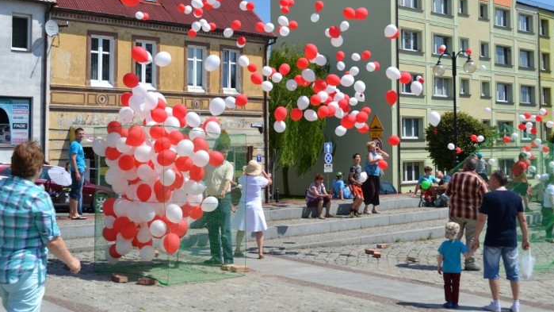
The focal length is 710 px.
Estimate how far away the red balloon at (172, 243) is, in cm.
1031.2
